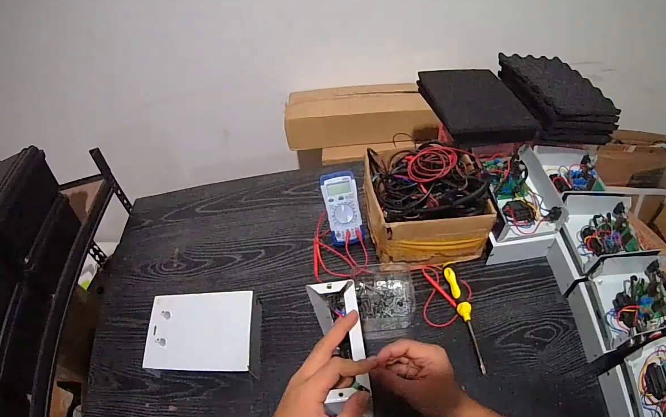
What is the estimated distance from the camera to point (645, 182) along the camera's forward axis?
124.1 centimetres

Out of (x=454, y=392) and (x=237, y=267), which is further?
(x=237, y=267)

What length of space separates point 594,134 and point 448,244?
1.461 feet

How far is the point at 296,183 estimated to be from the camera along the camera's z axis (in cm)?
82.1

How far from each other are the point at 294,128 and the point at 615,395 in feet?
3.441

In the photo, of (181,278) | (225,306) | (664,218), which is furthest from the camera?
(664,218)

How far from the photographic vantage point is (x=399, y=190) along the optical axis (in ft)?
1.988

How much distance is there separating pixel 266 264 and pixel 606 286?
64.9 cm

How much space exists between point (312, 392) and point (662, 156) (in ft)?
6.322

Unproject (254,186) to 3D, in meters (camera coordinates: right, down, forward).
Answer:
(-0.192, -0.056, 0.838)

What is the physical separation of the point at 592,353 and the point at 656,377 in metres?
0.139

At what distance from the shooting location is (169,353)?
1.603 ft

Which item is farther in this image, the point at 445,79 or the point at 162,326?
the point at 445,79

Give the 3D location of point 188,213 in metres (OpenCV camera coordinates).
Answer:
(-0.353, 0.007, 0.794)

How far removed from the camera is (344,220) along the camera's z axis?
2.181ft

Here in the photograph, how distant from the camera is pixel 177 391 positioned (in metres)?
0.500

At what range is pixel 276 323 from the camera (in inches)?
22.82

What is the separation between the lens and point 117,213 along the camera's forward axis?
4.829 feet

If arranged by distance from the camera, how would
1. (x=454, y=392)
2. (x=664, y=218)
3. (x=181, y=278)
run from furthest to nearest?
(x=664, y=218)
(x=181, y=278)
(x=454, y=392)

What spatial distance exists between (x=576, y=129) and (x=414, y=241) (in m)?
0.442

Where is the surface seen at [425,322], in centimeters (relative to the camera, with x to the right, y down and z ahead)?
(15.6, 19.5, 55.2)

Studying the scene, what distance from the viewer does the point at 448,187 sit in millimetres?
551

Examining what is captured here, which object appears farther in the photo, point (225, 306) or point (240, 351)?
point (225, 306)
